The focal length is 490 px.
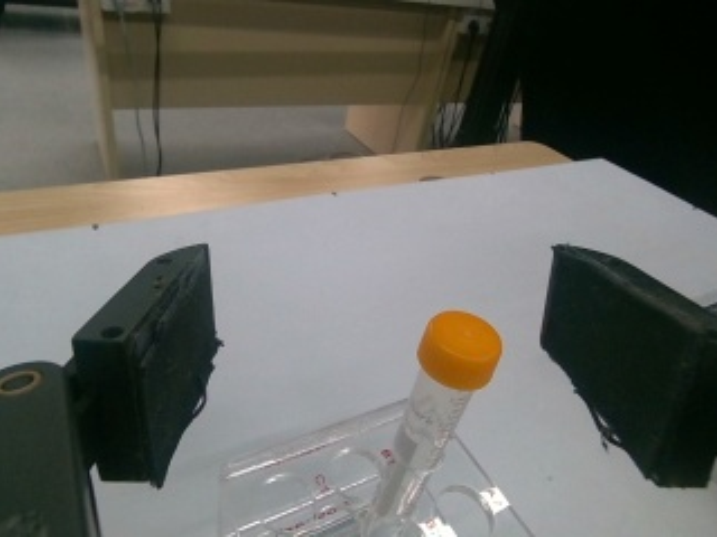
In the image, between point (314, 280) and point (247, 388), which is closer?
point (247, 388)

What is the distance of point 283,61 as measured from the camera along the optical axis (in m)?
1.54

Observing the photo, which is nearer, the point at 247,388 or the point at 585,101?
the point at 247,388

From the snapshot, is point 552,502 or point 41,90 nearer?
point 552,502

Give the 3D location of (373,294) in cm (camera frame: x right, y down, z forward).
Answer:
(0.9, 1.8, 33.8)

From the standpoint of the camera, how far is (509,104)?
1.56 meters

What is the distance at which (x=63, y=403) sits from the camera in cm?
5.6

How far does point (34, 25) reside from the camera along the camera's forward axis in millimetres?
3229

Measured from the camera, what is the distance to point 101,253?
12.52 inches

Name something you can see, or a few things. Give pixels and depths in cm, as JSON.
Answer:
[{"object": "lone tube", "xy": [435, 403], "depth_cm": 13.9}]

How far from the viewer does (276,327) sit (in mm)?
294

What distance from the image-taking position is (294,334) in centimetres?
29.2

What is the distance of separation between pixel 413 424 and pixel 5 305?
251 millimetres

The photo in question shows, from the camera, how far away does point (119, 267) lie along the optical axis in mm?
310

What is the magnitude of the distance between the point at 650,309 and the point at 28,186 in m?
1.97

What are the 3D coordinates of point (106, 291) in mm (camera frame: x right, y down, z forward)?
(-156, 15, 290)

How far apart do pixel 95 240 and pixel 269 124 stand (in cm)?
217.3

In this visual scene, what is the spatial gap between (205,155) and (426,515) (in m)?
1.97
